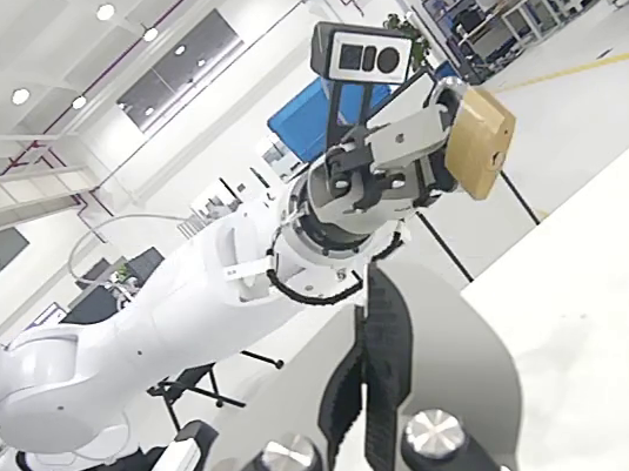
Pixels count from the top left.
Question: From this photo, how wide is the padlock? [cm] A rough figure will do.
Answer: ~3 cm

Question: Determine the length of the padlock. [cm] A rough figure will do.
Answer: ~5 cm

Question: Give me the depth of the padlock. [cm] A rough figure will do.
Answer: ~28 cm

